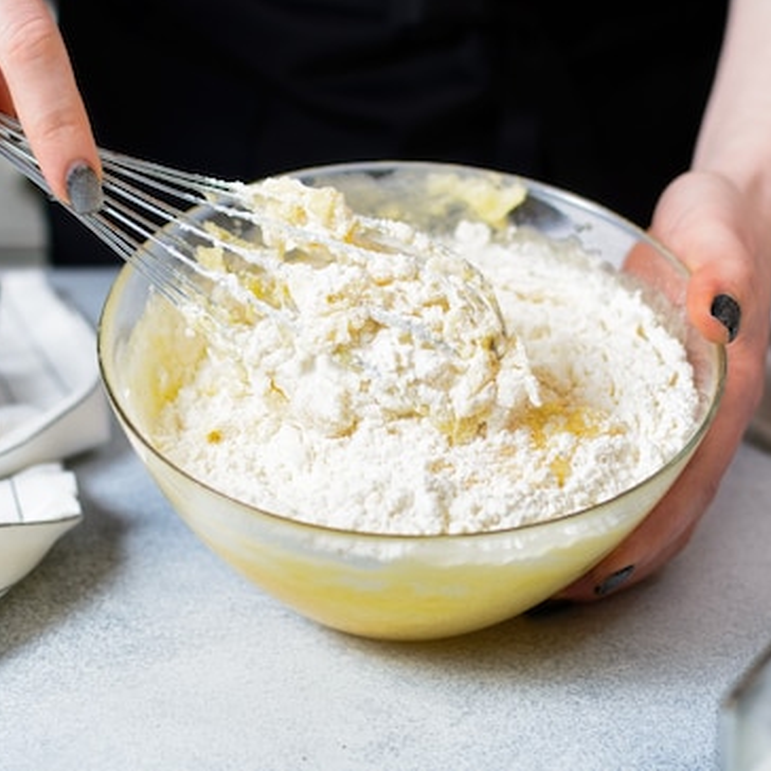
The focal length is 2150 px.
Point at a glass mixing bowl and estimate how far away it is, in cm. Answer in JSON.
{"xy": [418, 562], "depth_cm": 71.7}
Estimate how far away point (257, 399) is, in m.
0.78
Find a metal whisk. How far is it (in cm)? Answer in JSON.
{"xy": [240, 238], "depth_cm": 86.1}
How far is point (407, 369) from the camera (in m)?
0.76
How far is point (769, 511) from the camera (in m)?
0.89
